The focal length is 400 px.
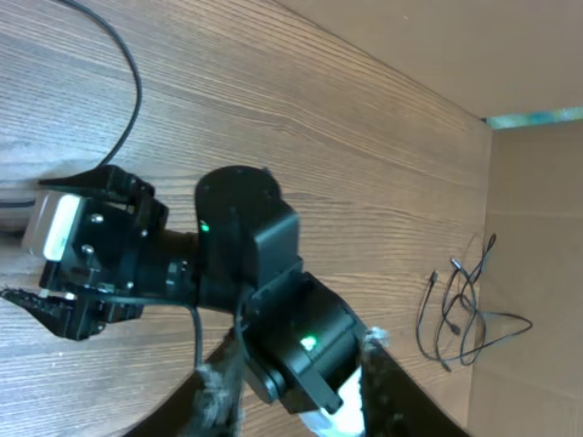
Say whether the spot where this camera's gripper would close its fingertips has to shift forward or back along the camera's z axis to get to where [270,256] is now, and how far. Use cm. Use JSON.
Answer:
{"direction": "forward", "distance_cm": 15.8}

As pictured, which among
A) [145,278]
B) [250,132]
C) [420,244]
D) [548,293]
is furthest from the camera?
[548,293]

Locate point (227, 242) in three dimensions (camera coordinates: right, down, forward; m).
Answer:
(-0.041, 0.015, 0.257)

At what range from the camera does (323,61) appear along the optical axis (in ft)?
2.00

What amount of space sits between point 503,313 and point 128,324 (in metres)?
0.85

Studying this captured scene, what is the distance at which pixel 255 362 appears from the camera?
262mm

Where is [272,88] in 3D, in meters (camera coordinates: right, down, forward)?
(-0.026, -0.182, 0.551)

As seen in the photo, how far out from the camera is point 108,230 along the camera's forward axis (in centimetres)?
26.6

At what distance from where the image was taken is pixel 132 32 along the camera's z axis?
1.421ft

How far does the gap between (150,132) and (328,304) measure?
0.29 metres

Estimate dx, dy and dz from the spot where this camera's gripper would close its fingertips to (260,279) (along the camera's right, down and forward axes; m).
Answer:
(-0.023, 0.007, 0.166)

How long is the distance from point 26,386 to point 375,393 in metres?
0.43

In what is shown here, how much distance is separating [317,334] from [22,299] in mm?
231

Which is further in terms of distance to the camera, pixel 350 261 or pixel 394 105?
pixel 394 105

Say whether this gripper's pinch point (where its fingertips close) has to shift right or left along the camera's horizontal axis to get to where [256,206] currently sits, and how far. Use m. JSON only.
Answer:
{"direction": "left", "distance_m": 0.024}

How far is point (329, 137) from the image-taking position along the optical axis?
0.62m

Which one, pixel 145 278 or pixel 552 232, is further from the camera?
pixel 552 232

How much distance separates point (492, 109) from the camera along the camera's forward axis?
86.1 centimetres

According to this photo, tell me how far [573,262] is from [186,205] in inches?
32.19

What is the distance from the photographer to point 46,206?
0.24m

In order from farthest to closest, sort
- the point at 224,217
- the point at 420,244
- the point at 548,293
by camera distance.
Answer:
1. the point at 548,293
2. the point at 420,244
3. the point at 224,217

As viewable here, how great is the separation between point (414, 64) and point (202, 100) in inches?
16.17

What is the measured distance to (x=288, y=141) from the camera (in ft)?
1.87

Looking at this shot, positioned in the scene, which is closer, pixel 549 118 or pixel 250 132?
pixel 250 132

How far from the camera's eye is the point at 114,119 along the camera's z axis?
0.42 metres

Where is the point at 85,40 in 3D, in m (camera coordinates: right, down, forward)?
(-0.208, -0.180, 0.405)

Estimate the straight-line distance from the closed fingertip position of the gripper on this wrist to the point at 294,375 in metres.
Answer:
0.17
